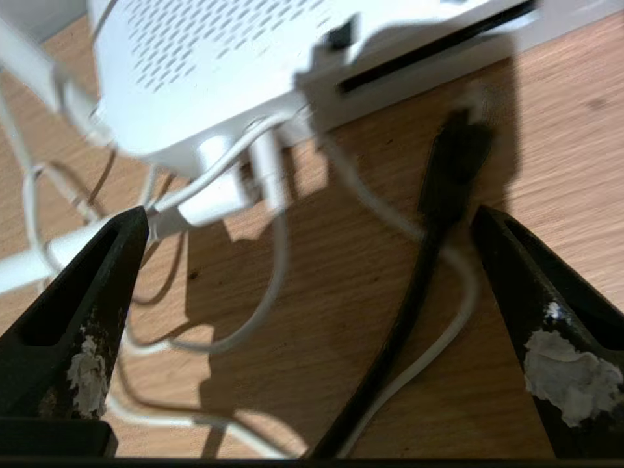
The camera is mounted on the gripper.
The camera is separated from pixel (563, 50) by 13.4 cm.
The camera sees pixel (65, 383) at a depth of 6.3 cm.
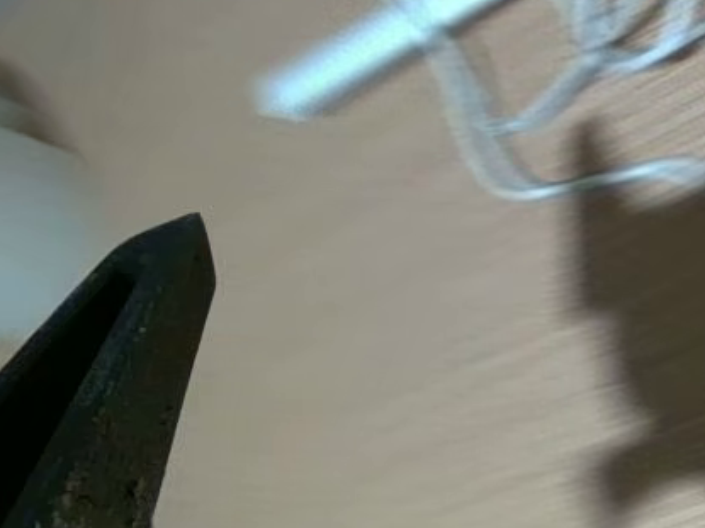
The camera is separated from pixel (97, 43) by 43.7 cm.
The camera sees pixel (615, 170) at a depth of 30.2 cm.
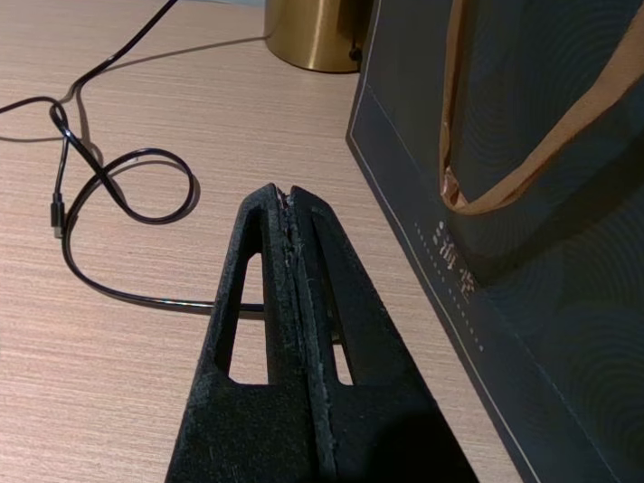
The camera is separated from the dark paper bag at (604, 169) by 21.6 cm.
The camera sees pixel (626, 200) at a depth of 21.0 cm.
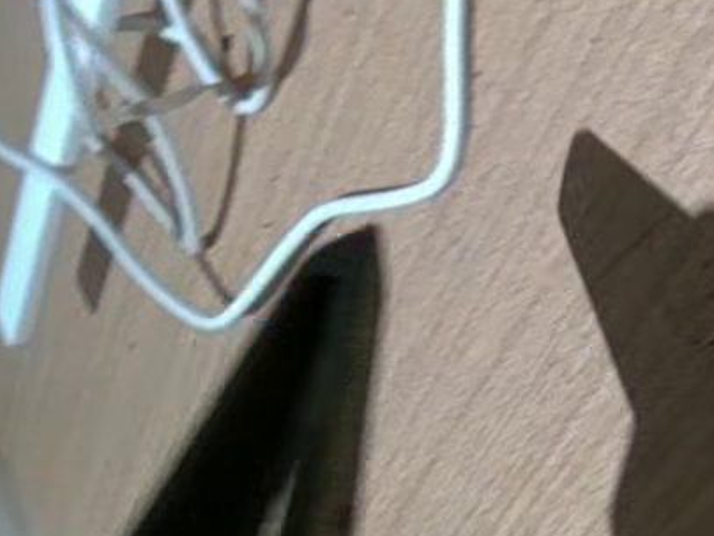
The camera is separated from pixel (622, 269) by 16.3 cm.
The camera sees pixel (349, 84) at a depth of 22.1 cm.
